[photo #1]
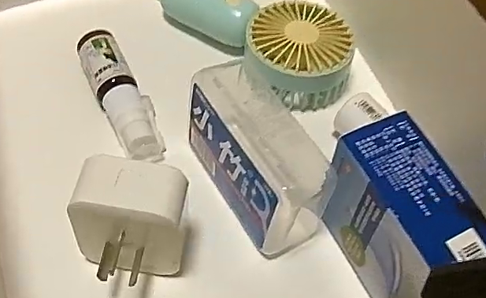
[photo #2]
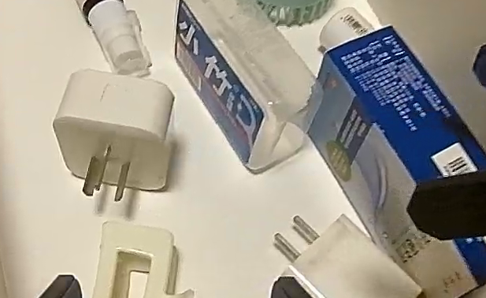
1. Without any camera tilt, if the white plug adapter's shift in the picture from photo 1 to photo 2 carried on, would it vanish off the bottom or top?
top
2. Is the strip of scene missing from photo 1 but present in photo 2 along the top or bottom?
bottom
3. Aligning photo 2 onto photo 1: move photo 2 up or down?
down
